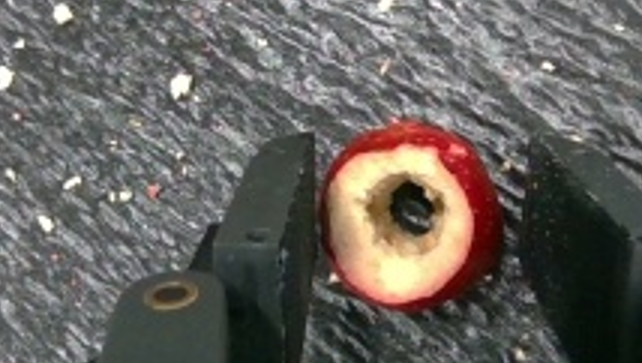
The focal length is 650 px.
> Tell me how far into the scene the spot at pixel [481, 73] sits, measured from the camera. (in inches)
4.6
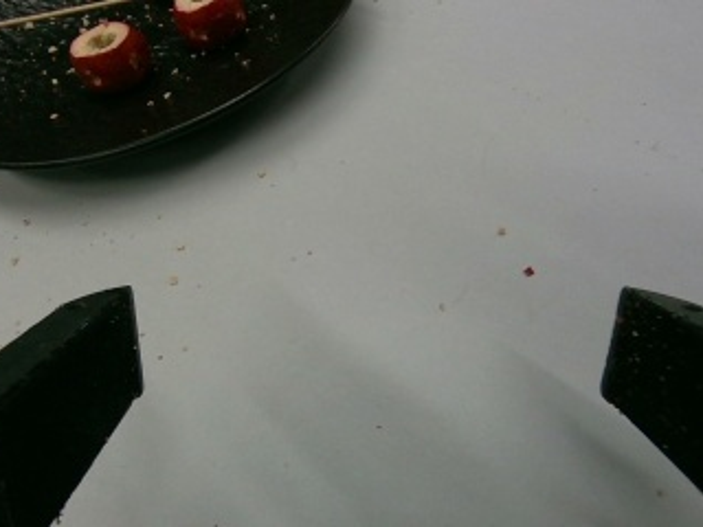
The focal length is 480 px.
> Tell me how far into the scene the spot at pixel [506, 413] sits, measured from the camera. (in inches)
4.5
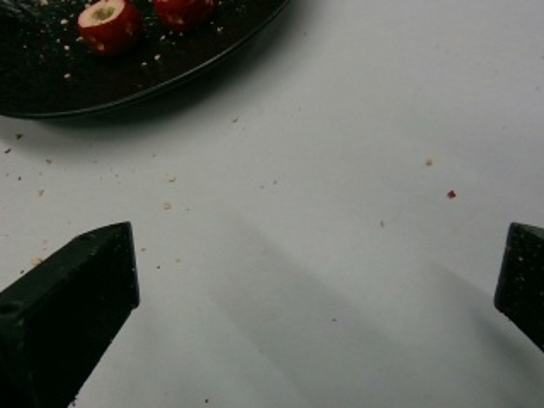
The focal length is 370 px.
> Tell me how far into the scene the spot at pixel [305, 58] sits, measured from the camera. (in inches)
7.2
